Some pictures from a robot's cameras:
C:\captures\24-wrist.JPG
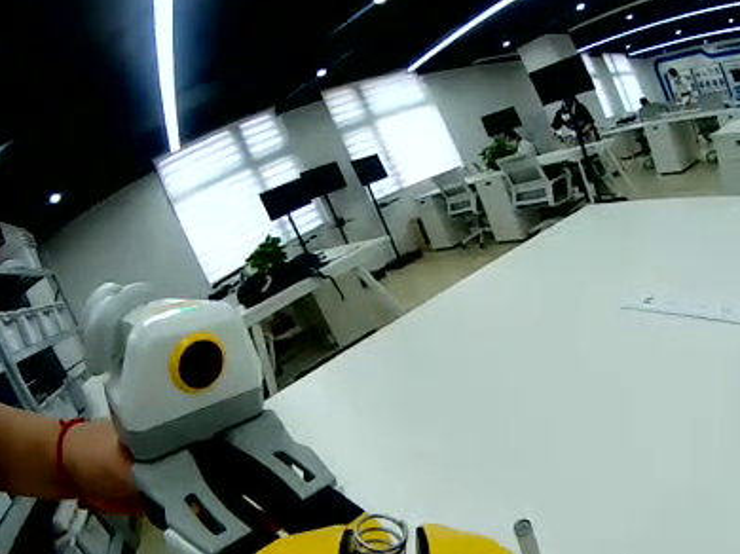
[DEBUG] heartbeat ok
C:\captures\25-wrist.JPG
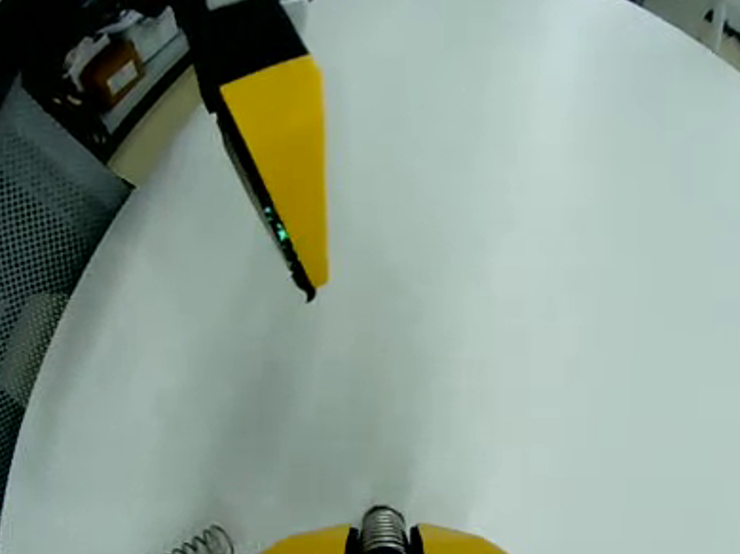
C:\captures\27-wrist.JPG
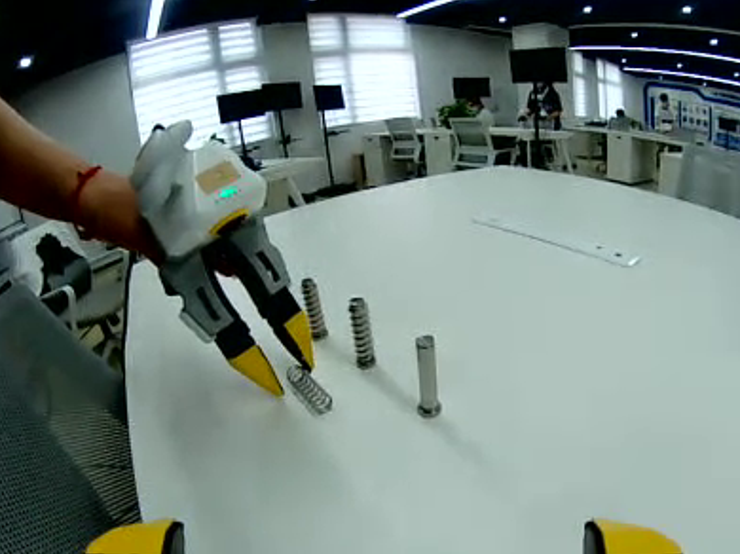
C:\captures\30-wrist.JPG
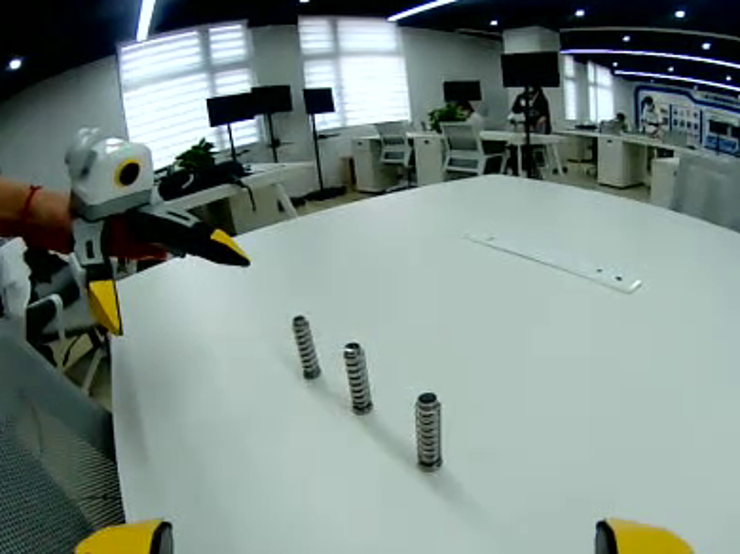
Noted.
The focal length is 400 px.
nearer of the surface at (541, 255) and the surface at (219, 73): surface at (541, 255)
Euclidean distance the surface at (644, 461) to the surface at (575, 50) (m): 7.62
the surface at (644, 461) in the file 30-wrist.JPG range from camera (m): 0.21
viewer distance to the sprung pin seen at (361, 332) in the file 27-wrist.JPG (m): 0.32
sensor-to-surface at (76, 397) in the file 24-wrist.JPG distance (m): 2.19
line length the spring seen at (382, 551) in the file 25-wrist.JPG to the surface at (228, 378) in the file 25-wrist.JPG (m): 0.11
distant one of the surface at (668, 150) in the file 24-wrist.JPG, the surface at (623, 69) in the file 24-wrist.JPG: surface at (623, 69) in the file 24-wrist.JPG
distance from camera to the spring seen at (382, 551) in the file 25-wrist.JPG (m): 0.08
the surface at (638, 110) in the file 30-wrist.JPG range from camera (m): 6.01
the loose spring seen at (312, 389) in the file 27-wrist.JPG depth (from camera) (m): 0.30
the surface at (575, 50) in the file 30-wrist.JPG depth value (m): 5.57
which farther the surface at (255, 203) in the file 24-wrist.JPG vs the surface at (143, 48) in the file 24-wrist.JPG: surface at (255, 203) in the file 24-wrist.JPG
